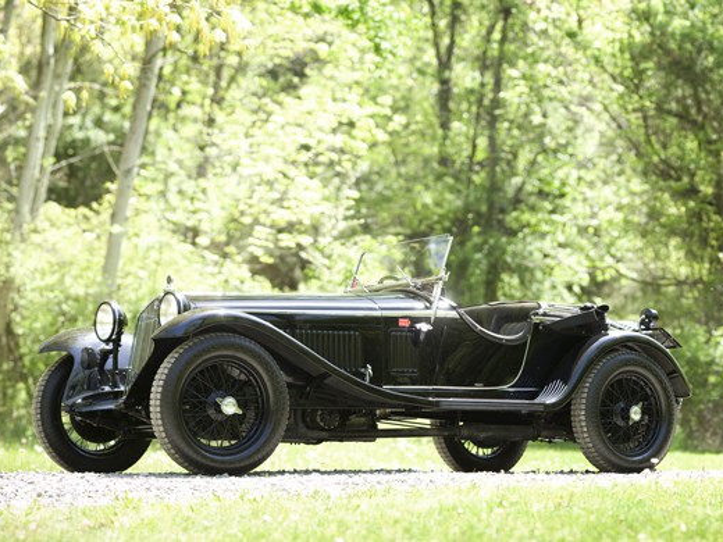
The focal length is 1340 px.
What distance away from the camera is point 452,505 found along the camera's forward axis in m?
7.30

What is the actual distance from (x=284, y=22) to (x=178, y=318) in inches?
505

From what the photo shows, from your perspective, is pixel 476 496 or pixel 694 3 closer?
pixel 476 496

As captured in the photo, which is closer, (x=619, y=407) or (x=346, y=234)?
(x=619, y=407)

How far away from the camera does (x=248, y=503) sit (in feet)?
24.1

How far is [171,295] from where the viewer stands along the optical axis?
9443 mm

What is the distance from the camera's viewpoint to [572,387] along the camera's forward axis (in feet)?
33.8

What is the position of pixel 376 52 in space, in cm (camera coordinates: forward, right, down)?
(2048, 22, -335)

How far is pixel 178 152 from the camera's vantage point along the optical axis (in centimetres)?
2709

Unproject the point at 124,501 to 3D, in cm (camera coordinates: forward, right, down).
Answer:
(747, -132, 128)

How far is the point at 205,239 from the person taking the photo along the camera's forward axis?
2098cm

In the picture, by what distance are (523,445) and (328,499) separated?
14.3 feet

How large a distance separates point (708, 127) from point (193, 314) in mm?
14771

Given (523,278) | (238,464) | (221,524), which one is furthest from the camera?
(523,278)

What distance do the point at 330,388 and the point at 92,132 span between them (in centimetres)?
2114

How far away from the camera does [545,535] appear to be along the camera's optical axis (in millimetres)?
6666

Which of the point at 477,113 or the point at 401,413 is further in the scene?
the point at 477,113

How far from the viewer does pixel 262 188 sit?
811 inches

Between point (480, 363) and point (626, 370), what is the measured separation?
1162 mm

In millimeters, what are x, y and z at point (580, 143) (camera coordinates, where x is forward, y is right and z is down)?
(26462, 4323, -2511)

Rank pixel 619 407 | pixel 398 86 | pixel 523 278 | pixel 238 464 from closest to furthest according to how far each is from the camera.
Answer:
pixel 238 464 → pixel 619 407 → pixel 523 278 → pixel 398 86

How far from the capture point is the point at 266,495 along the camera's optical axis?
7.76m

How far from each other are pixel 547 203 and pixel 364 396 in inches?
678
